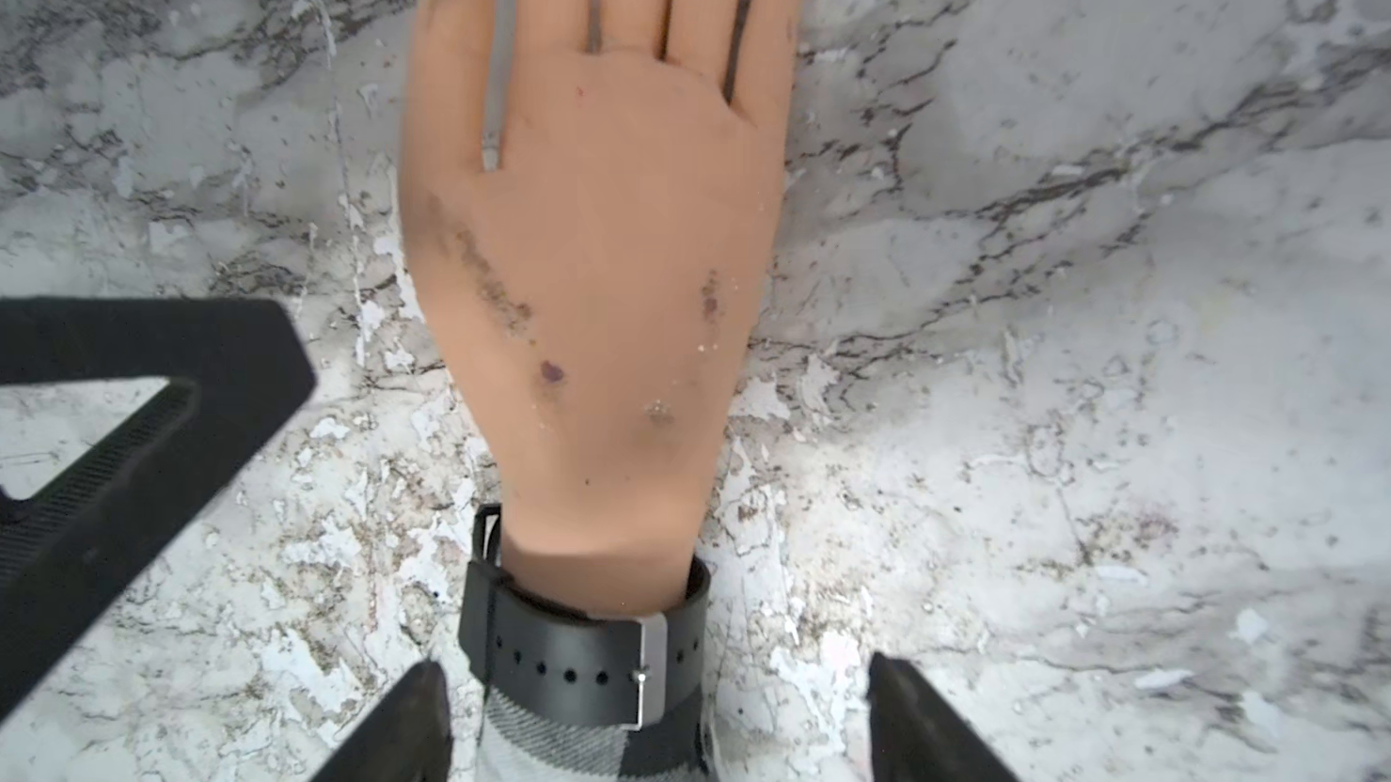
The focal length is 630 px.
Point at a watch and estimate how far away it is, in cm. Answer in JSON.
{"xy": [584, 669], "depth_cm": 13.1}
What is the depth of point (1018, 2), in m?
0.147
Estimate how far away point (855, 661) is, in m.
0.170
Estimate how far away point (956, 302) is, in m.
0.156
